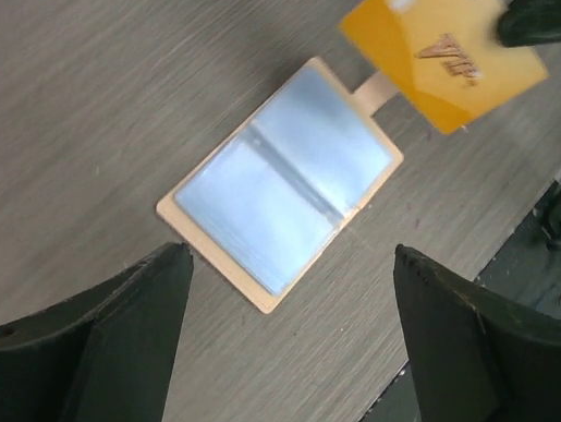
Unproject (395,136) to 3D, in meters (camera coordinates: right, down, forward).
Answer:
(0.090, -0.057, 0.327)

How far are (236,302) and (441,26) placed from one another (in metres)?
0.20

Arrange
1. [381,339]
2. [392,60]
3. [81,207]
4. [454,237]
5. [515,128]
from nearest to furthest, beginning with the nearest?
[392,60]
[81,207]
[381,339]
[454,237]
[515,128]

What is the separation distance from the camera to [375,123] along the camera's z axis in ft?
1.05

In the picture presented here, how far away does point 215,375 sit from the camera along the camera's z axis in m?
0.28

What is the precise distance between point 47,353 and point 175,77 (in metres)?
0.25

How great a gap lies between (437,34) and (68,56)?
0.22 m

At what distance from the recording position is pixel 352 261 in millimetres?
312

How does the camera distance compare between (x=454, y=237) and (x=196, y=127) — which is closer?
(x=196, y=127)

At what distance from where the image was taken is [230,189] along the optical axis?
0.29 meters

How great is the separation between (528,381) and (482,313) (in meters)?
0.02

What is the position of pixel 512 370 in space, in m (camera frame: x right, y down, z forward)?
(0.037, 0.025, 0.067)

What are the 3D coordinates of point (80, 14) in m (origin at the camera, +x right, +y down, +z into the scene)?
(-0.126, -0.124, 0.270)

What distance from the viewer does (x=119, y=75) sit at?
0.28m

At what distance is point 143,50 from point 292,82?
0.330 ft

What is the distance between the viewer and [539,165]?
0.36 meters

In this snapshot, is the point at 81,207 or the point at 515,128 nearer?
the point at 81,207

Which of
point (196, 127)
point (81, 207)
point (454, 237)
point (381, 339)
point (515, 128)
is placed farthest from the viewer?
point (515, 128)

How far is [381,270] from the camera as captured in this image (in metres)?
0.32

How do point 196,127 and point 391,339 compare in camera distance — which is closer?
point 196,127

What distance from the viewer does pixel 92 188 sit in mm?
268

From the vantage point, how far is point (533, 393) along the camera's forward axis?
0.06 m

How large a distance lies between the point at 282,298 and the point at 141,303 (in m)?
0.20
